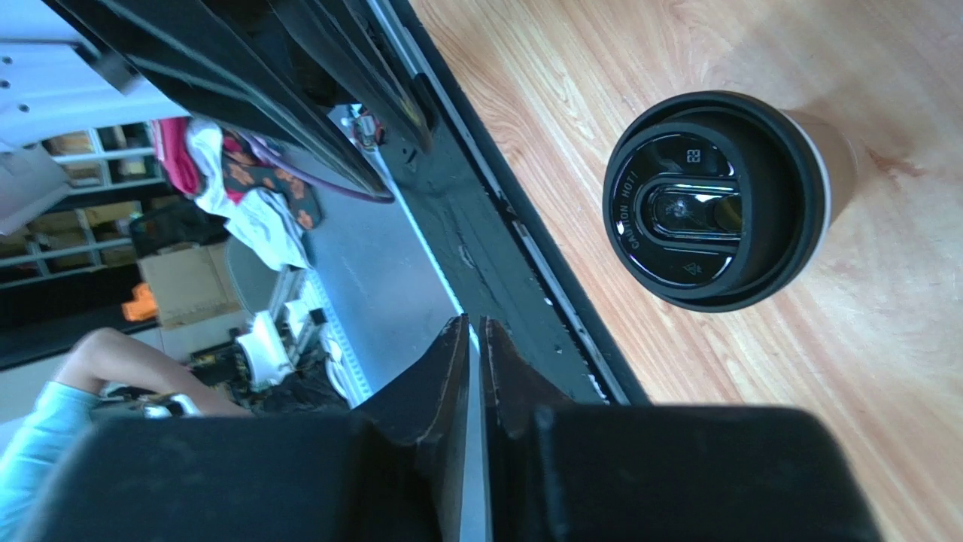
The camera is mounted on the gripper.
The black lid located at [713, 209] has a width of 81 millimetres.
